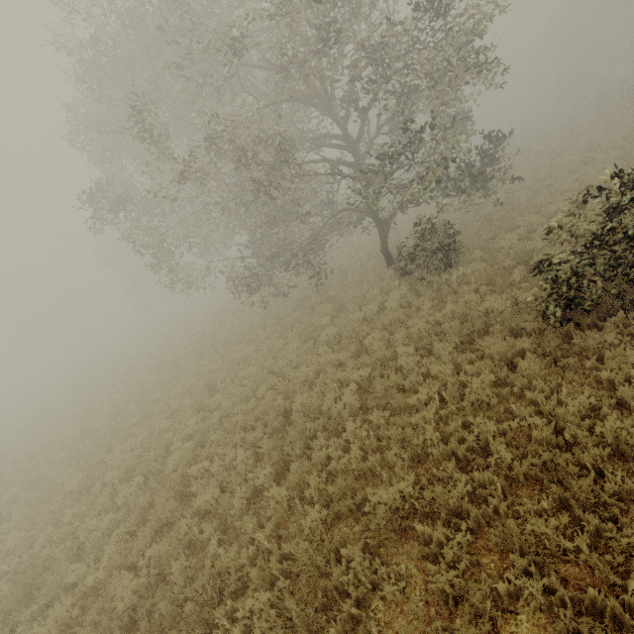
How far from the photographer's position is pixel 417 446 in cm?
595

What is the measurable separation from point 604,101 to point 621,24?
23.8 metres

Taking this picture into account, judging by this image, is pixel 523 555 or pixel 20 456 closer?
pixel 523 555

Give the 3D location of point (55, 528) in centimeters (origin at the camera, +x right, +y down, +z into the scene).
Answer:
(-764, 619, 928)

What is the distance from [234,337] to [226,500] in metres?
12.1

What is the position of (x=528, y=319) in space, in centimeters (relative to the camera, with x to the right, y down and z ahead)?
(506, 6, 759)

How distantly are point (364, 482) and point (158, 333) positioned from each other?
96.4ft

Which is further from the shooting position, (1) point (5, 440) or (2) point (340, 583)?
(1) point (5, 440)

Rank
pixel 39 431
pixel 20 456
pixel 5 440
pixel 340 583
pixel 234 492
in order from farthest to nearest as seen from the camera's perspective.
pixel 5 440
pixel 39 431
pixel 20 456
pixel 234 492
pixel 340 583

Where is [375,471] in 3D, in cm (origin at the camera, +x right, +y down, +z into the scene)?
(114, 297, 611)

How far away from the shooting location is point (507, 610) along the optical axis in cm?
371

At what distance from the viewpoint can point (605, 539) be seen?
12.7 ft

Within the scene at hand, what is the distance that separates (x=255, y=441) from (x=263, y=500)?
1.59 meters

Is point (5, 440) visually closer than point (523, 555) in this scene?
No

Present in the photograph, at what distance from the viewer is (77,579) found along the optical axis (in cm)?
696

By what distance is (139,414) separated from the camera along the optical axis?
13.9 meters

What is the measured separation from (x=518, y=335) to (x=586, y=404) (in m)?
2.96

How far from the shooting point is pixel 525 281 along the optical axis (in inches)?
386

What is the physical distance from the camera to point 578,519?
401 centimetres

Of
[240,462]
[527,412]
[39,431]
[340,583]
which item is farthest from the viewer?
[39,431]

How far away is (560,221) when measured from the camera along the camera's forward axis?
6.64 m

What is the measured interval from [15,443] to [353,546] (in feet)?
76.8
